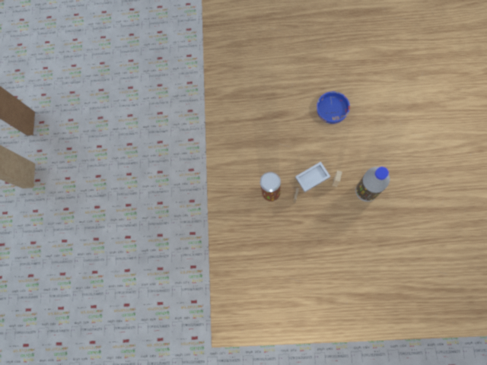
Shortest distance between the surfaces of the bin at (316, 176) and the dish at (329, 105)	12.4 cm
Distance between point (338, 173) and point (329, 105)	23.8 cm
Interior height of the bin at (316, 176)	1.2 cm
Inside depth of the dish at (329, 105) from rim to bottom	2.1 cm
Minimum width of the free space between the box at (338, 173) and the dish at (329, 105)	15.8 cm
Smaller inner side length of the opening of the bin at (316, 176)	3.8 cm
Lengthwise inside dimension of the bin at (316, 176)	7.2 cm
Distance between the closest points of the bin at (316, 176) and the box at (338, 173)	1.2 cm
